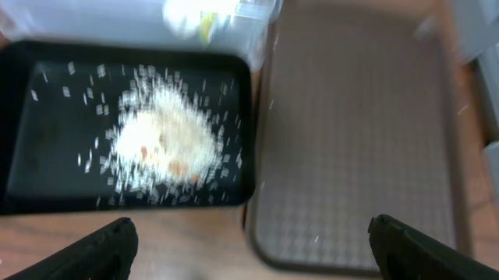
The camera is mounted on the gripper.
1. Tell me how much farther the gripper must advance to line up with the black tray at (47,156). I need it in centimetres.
Depth-wise, along the approach, the black tray at (47,156) lies in front of the fingers by 16.9 centimetres.
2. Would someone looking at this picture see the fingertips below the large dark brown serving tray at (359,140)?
Yes.
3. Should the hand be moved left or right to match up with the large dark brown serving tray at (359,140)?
Horizontally, the large dark brown serving tray at (359,140) is offset from the gripper to the right.
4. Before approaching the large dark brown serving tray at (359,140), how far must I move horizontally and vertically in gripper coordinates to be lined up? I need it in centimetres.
The alignment correction needed for the large dark brown serving tray at (359,140) in the gripper's own frame is 14.9 centimetres to the right and 8.2 centimetres down.
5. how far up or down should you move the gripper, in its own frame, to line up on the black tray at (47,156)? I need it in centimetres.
The up/down move of the end effector in its own frame that lines it up with the black tray at (47,156) is 6.6 centimetres down.
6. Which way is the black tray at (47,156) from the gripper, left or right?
Horizontally, the black tray at (47,156) is offset from the gripper to the left.
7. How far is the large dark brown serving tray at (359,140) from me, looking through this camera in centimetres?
The large dark brown serving tray at (359,140) sits 35.0 centimetres from the camera.
